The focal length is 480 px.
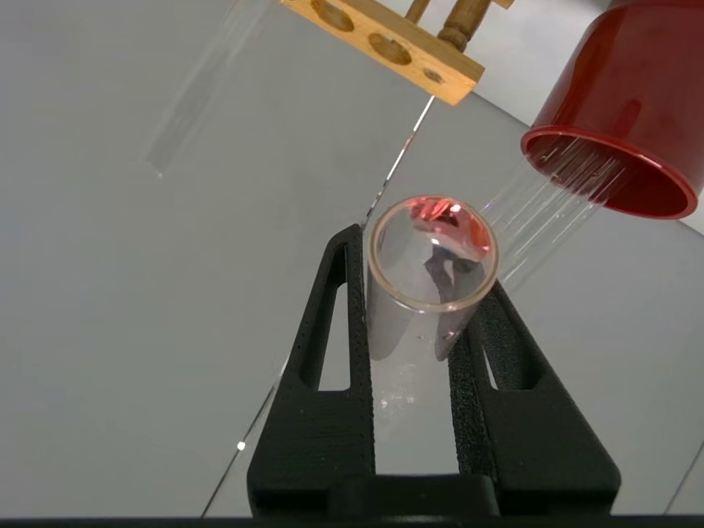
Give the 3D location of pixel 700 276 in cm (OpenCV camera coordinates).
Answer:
(34.5, 1.2, 46.5)

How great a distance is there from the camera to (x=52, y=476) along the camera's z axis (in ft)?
1.417

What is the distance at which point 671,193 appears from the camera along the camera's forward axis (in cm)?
22.4

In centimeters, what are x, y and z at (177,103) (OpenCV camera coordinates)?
(-14.7, -13.5, 40.6)

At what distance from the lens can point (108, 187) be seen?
410 mm

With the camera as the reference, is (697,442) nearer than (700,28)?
No

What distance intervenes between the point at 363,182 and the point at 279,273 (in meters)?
0.109

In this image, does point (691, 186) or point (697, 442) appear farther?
point (697, 442)

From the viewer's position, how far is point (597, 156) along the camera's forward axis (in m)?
0.242

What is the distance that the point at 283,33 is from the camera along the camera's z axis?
0.408 m

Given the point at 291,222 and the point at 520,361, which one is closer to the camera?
the point at 520,361

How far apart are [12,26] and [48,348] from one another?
0.881 ft

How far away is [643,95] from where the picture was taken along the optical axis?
0.616 feet

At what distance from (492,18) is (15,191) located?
39.8 centimetres

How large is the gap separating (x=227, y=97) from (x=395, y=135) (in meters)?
0.148

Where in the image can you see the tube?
(410, 307)

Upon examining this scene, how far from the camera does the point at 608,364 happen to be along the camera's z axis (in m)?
0.465

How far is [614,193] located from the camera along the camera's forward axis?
0.250 meters
